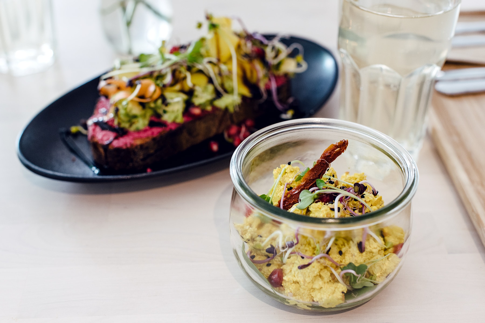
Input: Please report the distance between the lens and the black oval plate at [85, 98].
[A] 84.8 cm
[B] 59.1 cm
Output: [B]
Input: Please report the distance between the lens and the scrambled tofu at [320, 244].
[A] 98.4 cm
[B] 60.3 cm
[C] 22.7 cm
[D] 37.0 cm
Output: [D]
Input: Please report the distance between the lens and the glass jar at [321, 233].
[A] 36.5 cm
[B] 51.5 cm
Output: [A]
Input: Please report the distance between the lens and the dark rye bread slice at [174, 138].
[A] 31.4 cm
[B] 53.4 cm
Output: [B]
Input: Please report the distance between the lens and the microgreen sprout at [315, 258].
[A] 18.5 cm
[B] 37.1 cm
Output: [B]
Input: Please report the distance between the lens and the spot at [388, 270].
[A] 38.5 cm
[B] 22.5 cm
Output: [A]
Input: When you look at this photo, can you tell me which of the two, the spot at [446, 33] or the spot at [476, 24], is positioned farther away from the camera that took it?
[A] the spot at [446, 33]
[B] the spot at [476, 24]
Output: [B]
